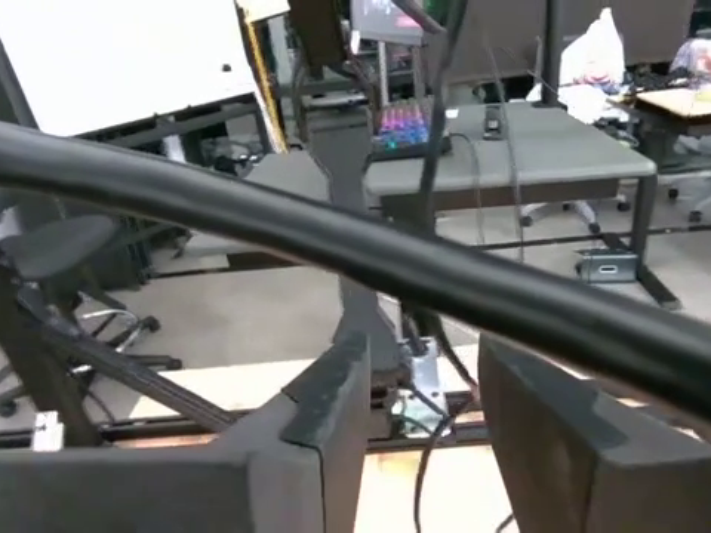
### Estimate the distance from the camera to the point at (409,436). Report lengths in metres.
0.563

### Would you say the point at (208,323) sits under 5.7 m away from the camera?
yep

### Is the camera closer to the point at (665,138) than to the point at (322,381)?
nope

### Where along the depth axis is the point at (396,443), counting from the camera? Report lengths in metres.
0.560

### Not the pixel distance, the real one: how far is the point at (17,317) from the point at (208,323)? Report lengths in metres.
1.915

### I need the actual distance from the point at (409,436) to the point at (233,286), not the on-screen one. Report lengths in metres.
2.203

